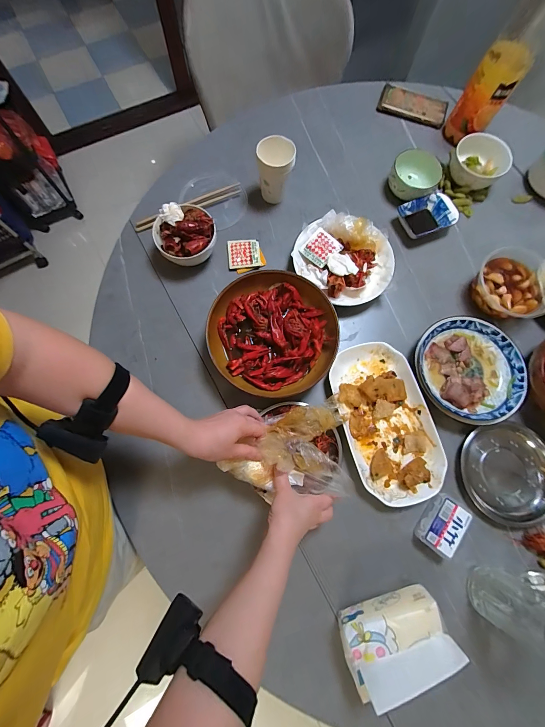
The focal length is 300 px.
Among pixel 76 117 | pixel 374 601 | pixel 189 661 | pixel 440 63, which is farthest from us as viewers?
pixel 76 117

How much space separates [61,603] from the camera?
0.305 meters

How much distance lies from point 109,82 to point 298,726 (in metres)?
3.577

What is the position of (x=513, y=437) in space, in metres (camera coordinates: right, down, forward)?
(0.429, 0.132, 0.535)

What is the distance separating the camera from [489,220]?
27.16 inches

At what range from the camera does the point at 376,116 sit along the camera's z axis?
0.742m

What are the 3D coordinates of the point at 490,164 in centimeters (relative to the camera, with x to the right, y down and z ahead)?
(49.9, -45.5, 68.3)

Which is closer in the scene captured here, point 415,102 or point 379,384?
point 379,384

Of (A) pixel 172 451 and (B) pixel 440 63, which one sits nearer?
(A) pixel 172 451

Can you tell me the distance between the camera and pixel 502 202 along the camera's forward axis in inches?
27.83

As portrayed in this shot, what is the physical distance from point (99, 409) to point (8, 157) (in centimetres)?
156.5

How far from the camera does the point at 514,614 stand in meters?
0.433

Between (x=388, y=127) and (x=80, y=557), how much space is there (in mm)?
1041

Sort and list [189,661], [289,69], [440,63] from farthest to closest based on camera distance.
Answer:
1. [440,63]
2. [289,69]
3. [189,661]

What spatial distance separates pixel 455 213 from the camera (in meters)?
0.640

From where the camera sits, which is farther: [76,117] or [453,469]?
[76,117]

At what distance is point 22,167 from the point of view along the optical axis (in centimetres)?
125.4

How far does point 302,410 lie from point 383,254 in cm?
37.7

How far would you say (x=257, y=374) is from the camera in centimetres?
52.6

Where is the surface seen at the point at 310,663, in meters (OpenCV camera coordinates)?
(0.059, 0.473, 0.470)

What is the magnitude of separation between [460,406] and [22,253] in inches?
74.53

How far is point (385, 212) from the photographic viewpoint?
672mm

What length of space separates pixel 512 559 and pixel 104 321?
2.741ft
